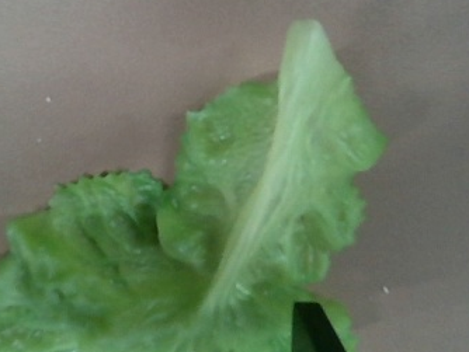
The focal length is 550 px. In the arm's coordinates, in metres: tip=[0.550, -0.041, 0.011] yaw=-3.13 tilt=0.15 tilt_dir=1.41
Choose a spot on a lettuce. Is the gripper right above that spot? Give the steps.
Lettuce: pixel (188, 298)
Spot straight below the gripper: (142, 315)
Offset right in the picture ≈ 0.014 m
Offset up in the picture ≈ 0.007 m
Picture right, in the arm's axes = (cos(yaw), sin(yaw)) = (cos(-3.13), sin(-3.13)) = (-1.000, -0.012)
Picture up, in the arm's axes = (-sin(yaw), cos(yaw)) = (0.012, -1.000)
Move = offset right × picture right + offset up × picture up = 0.014 × (-1.000, -0.012) + 0.007 × (0.012, -1.000) = (-0.014, -0.007) m
Target = tip + move = (0.550, -0.041) + (-0.014, -0.007) = (0.536, -0.048) m
Length of the move = √((-0.014)² + (-0.007)²) = 0.016 m
Lined up (within 0.02 m)? 0.016 < 0.02, so yes
